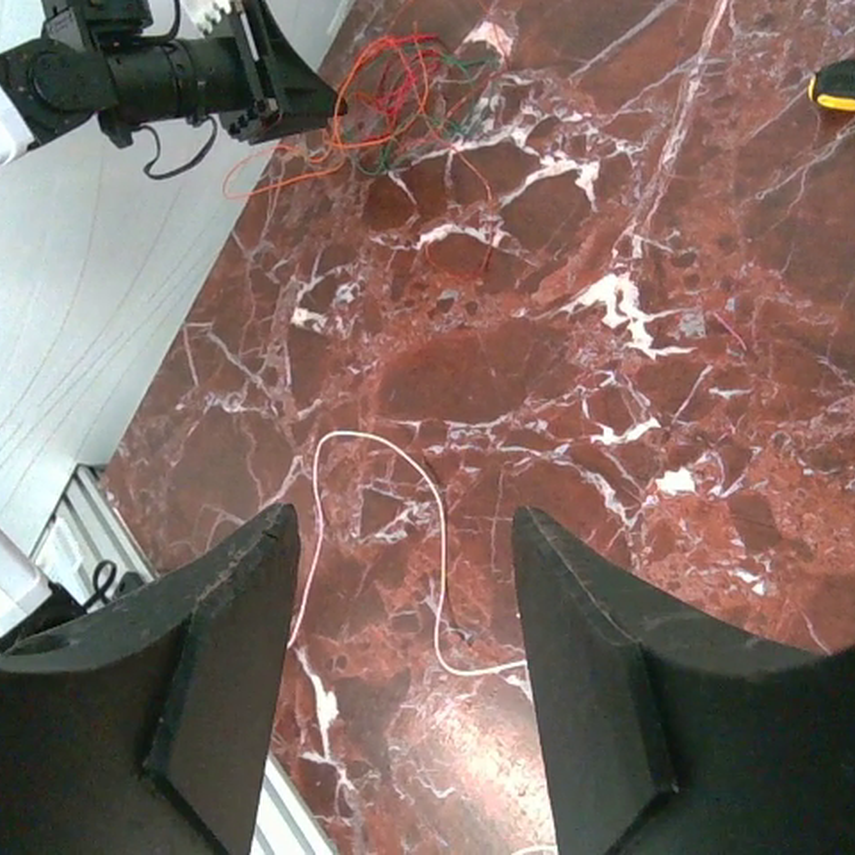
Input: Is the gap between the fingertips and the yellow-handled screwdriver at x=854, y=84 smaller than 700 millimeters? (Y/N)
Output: Y
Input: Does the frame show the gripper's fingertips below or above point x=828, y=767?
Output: above
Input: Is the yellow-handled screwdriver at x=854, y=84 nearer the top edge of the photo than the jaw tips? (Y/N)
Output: Y
